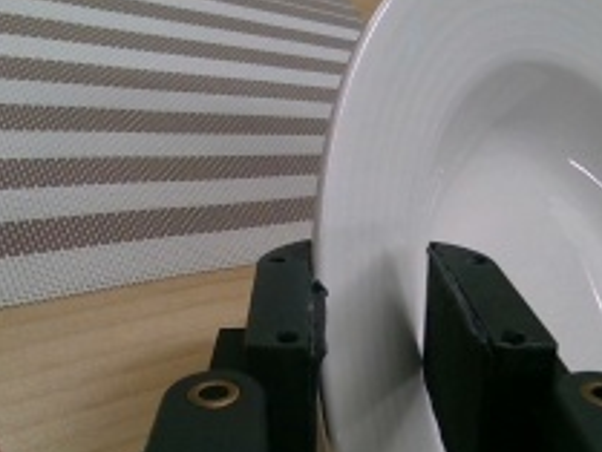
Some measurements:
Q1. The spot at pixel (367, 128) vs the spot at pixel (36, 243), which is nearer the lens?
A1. Checking the spot at pixel (367, 128) against the spot at pixel (36, 243), the one with less depth is the spot at pixel (367, 128).

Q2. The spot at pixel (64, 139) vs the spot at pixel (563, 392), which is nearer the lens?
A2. Checking the spot at pixel (64, 139) against the spot at pixel (563, 392), the one with less depth is the spot at pixel (563, 392).

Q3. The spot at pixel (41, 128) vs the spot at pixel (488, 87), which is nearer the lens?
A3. Checking the spot at pixel (41, 128) against the spot at pixel (488, 87), the one with less depth is the spot at pixel (488, 87).

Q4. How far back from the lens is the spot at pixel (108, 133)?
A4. The distance from the camera to the spot at pixel (108, 133) comes out to 0.217 meters.

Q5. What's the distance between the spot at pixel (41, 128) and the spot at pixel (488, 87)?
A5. The distance of the spot at pixel (41, 128) from the spot at pixel (488, 87) is about 0.136 meters.

